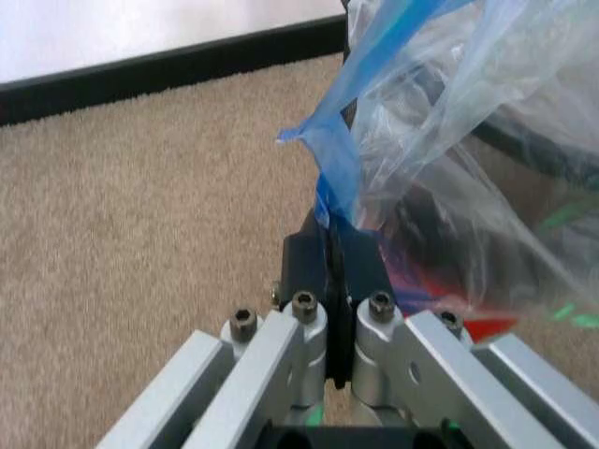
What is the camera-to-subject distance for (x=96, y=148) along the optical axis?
0.446m

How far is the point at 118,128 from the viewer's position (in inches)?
18.21

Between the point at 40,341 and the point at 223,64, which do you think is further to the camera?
the point at 223,64

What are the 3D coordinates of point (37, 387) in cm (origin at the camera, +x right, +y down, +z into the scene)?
(-27.3, 12.7, 31.4)

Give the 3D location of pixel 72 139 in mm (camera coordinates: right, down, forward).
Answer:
(-340, -97, 451)

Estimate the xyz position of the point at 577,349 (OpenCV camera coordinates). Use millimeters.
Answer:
(324, 108, 351)

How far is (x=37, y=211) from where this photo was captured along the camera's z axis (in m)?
0.399

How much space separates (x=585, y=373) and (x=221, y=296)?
420 mm

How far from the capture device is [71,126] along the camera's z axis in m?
0.460

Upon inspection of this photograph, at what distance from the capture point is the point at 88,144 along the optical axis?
0.448 meters

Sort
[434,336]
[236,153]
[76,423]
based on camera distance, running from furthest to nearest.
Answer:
[236,153] > [76,423] > [434,336]

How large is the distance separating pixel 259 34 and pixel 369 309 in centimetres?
48.5

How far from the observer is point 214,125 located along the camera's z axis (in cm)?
47.4

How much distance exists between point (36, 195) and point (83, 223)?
0.271ft

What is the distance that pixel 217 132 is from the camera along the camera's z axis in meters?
0.469

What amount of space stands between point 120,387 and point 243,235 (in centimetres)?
18.7

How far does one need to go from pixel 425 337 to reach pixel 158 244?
14.99 inches

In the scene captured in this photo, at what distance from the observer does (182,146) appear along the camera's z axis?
45.5cm

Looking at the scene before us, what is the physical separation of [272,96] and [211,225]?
0.204 metres

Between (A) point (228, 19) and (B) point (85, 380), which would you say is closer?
(B) point (85, 380)

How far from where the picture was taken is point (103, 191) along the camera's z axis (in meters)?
0.417

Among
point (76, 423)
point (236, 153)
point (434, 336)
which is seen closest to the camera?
point (434, 336)

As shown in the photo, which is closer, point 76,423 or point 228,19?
point 76,423
